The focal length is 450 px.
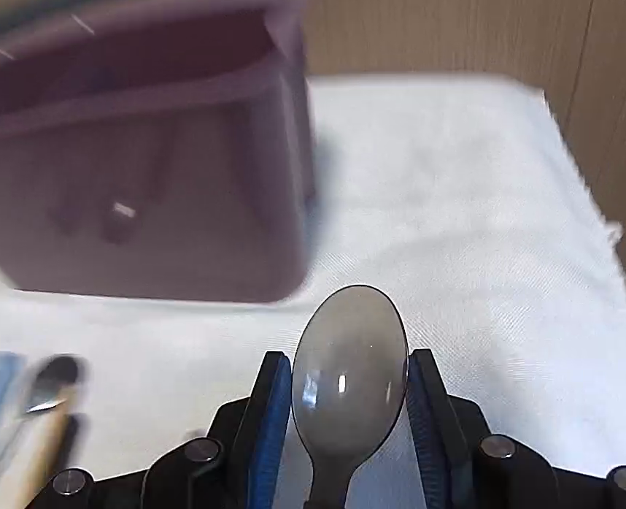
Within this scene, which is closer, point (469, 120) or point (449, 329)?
point (449, 329)

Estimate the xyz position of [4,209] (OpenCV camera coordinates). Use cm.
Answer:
(-13.7, -1.9, 16.4)

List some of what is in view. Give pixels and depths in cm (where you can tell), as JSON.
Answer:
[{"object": "dark spoon", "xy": [346, 387]}, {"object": "cloth", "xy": [460, 190], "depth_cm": 21.5}]

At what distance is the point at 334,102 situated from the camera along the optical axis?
0.294 m

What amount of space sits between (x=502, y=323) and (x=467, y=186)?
0.082m

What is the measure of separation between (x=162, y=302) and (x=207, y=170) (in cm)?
8.6

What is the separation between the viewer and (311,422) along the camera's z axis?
116 millimetres

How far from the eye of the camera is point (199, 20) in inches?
6.71

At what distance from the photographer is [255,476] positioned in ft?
0.262

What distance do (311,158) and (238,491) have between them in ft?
0.608

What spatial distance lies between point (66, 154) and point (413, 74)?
25.1 cm

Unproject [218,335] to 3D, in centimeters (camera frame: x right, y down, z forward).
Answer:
(-4.0, 3.4, 18.3)

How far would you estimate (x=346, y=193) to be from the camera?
231mm

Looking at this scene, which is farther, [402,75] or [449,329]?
[402,75]

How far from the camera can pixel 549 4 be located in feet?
0.818

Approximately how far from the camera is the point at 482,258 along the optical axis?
0.602ft

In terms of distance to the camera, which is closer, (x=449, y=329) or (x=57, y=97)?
(x=449, y=329)

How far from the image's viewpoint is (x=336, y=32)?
291 mm
